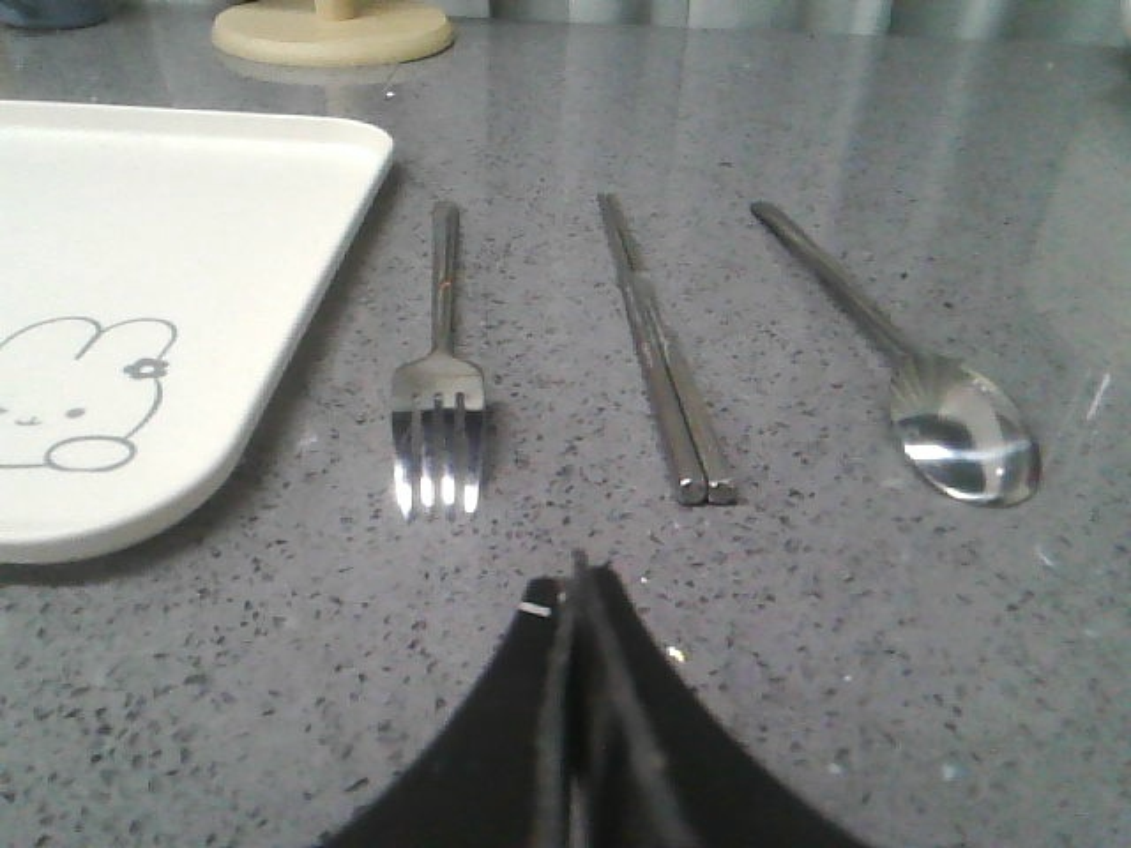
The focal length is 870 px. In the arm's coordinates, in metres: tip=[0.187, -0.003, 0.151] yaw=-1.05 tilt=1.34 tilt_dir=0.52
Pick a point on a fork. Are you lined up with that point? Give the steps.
Fork: at (440, 380)
Spot straight below the gripper: (582, 835)
Gap right in the image ≈ -0.035 m
Gap up in the image ≈ 0.112 m
Image right, in the arm's axes = (cos(yaw), sin(yaw)) = (cos(-1.05), sin(-1.05)) = (0.498, -0.867)
Image up, in the arm's axes = (-sin(yaw), cos(yaw)) = (0.867, 0.498)
Move = gap right · image right + gap up · image up = -0.035 · (0.498, -0.867) + 0.112 · (0.867, 0.498) = (0.080, 0.086) m
New position = tip + move = (0.187, -0.003) + (0.080, 0.086) = (0.267, 0.083) m
Distance to move = √(0.080² + 0.086²) = 0.117 m
Lined up (within 0.02 m)? 0.117 ≥ 0.02, so no
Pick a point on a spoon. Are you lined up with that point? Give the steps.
Spoon: at (921, 380)
Spot straight below the gripper: (582, 835)
Gap right in the image ≈ 0.102 m
Gap up in the image ≈ 0.138 m
Image right, in the arm's axes = (cos(yaw), sin(yaw)) = (cos(-1.05), sin(-1.05)) = (0.498, -0.867)
Image up, in the arm's axes = (-sin(yaw), cos(yaw)) = (0.867, 0.498)
Move = gap right · image right + gap up · image up = 0.102 · (0.498, -0.867) + 0.138 · (0.867, 0.498) = (0.170, -0.020) m
New position = tip + move = (0.187, -0.003) + (0.170, -0.020) = (0.357, -0.023) m
Distance to move = √(0.170² + (-0.020)²) = 0.171 m
Lined up (within 0.02 m)? 0.171 ≥ 0.02, so no
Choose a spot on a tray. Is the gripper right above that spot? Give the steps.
Tray: at (158, 299)
Spot straight below the gripper: (582, 835)
Gap right in the image ≈ -0.131 m
Gap up in the image ≈ 0.170 m
Image right, in the arm's axes = (cos(yaw), sin(yaw)) = (cos(-1.05), sin(-1.05)) = (0.498, -0.867)
Image up, in the arm's axes = (-sin(yaw), cos(yaw)) = (0.867, 0.498)
Move = gap right · image right + gap up · image up = -0.131 · (0.498, -0.867) + 0.170 · (0.867, 0.498) = (0.082, 0.198) m
New position = tip + move = (0.187, -0.003) + (0.082, 0.198) = (0.269, 0.195) m
Distance to move = √(0.082² + 0.198²) = 0.214 m
Lined up (within 0.02 m)? 0.214 ≥ 0.02, so no
